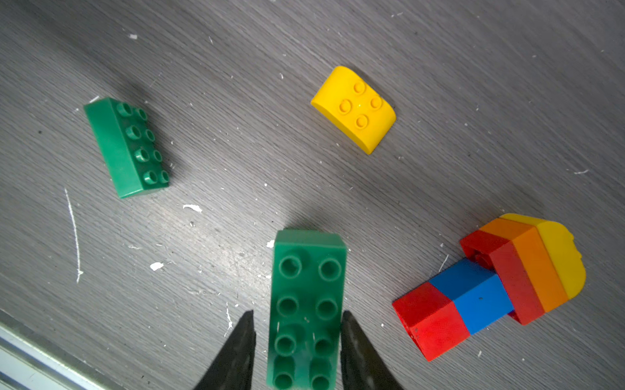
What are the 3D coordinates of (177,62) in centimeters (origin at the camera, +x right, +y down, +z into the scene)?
(-10.0, -10.1, 17.6)

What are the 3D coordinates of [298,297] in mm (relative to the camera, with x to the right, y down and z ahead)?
(-2, 38, 87)

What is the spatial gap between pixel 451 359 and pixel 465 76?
0.766 feet

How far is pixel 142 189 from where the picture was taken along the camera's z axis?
0.157 metres

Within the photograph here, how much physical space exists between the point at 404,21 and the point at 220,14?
14.5 cm

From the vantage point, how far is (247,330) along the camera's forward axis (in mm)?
80

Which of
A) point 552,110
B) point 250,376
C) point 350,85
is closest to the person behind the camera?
point 250,376

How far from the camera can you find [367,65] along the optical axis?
0.577 feet

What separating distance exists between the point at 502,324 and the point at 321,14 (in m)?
0.296

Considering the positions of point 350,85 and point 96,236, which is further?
point 96,236

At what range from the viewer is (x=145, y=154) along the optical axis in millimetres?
163

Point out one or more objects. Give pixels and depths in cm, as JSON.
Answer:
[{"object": "dark green studded brick", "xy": [307, 297], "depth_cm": 8.8}, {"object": "yellow dome brick", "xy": [353, 109], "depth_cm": 16.0}]

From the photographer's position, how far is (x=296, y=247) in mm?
87

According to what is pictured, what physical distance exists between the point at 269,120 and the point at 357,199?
96 millimetres

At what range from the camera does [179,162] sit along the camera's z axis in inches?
7.24

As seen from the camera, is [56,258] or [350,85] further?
[56,258]

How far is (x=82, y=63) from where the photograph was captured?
0.577 feet

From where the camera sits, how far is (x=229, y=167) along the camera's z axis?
18.4 cm
